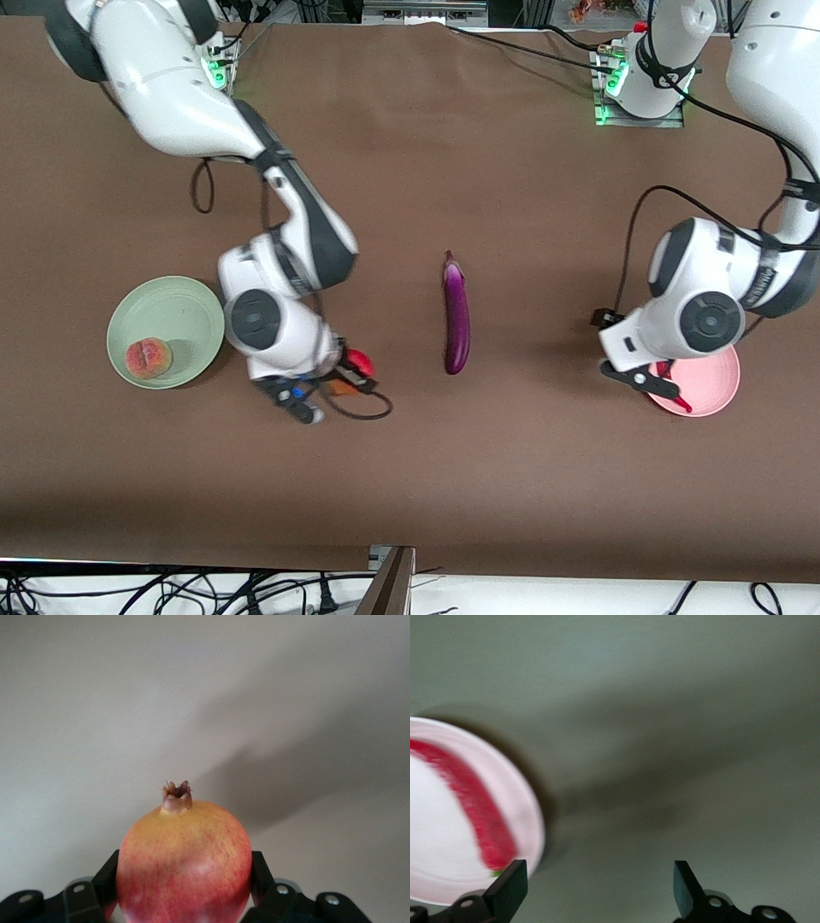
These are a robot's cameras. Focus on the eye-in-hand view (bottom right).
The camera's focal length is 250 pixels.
Query: Does the TCP fall short of the red chili @ (480, 807) after 4 centimetres along its heading? (yes/no)
Result: yes
Query: Check whether the pink plate @ (435, 826) lies right of the TCP. (yes/no)
Result: no
Query: What's the along-axis gap between the gripper tips and the pink plate @ (435, 826)? A rough figure will do. Say it as you would aloud.
Result: nine centimetres
Query: what correction lines the end effector up with the red chili @ (480, 807)? horizontal and vertical
A rough figure will do. Say it as you would aloud.
Result: eleven centimetres left, two centimetres up
